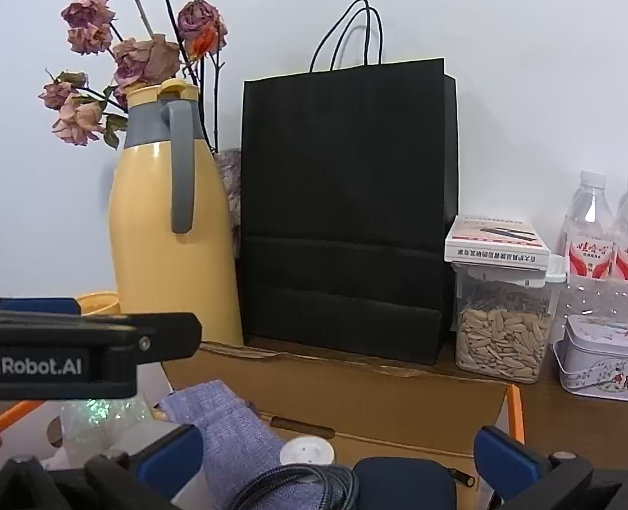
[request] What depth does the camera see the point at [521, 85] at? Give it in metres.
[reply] approximately 0.445 metres
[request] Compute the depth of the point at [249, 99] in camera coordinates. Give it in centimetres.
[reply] approximately 49.8 centimetres
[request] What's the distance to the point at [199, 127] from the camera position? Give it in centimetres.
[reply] approximately 44.0 centimetres
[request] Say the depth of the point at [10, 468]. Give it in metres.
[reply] approximately 0.065 metres
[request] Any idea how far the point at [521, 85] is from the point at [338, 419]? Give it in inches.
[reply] approximately 17.4 inches
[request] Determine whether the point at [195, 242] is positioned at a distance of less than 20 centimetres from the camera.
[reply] no
